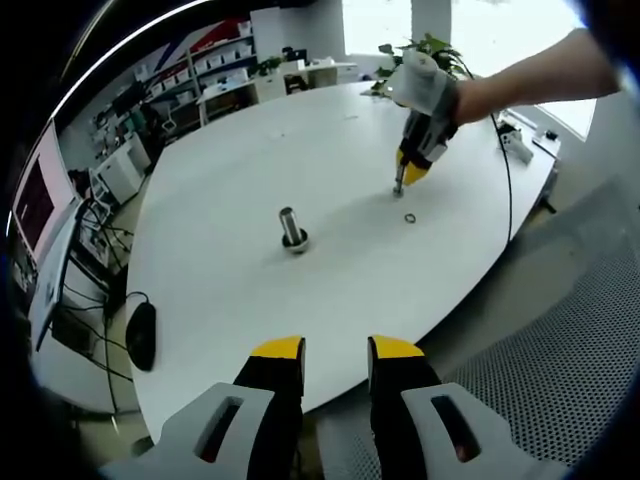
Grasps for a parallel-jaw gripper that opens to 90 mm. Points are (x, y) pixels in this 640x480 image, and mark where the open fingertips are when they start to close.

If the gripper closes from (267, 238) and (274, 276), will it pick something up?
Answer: No

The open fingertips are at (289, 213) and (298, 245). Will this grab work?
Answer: Yes

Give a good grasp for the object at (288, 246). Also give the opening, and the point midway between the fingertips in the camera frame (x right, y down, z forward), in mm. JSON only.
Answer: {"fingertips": [[276, 235], [306, 225]], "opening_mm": 41, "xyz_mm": [-52, -18, 267]}

